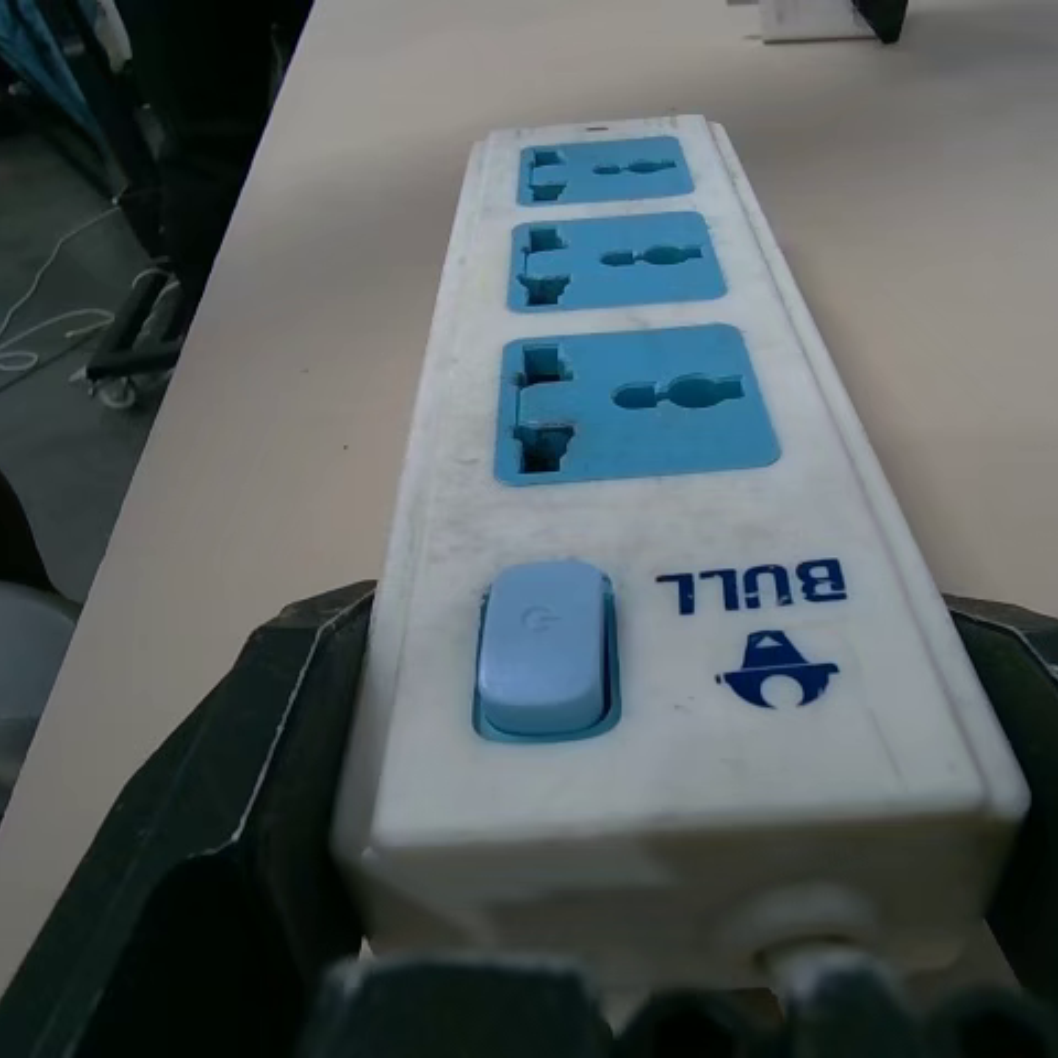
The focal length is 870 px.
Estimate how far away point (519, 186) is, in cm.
16.5
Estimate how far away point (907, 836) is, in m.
0.064
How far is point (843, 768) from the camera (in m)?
0.066
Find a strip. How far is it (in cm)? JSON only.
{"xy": [638, 441], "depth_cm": 9.8}
